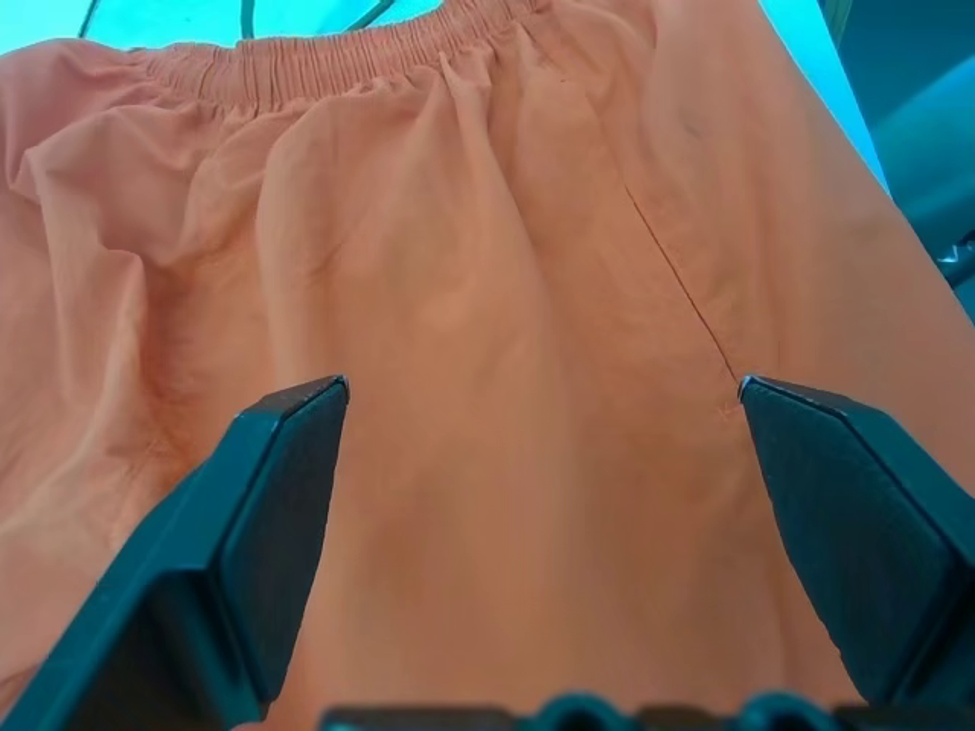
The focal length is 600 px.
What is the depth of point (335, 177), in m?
0.198
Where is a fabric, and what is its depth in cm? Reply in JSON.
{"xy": [543, 220], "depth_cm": 19.1}
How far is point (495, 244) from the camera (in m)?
0.183
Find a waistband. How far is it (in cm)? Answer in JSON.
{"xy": [268, 72], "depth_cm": 23.7}
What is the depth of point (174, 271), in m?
0.198
